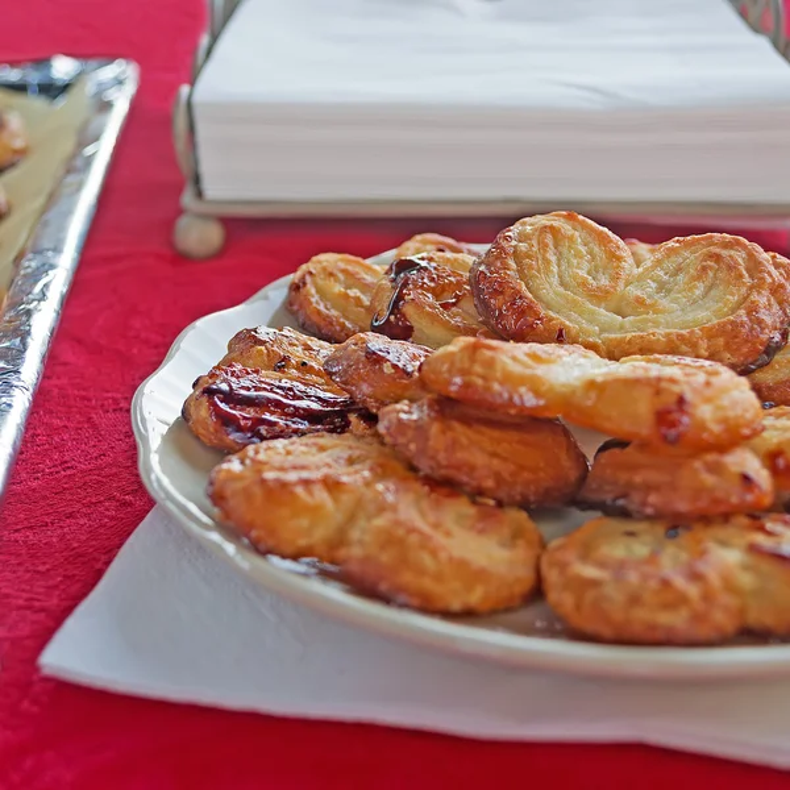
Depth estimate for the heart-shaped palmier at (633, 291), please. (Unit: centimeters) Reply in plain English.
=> Seen from the camera, the heart-shaped palmier at (633, 291) lies at a depth of 40.7 centimeters.
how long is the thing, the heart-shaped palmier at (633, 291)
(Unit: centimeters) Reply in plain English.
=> The real-world length of the heart-shaped palmier at (633, 291) comes to approximately 8.3 centimeters.
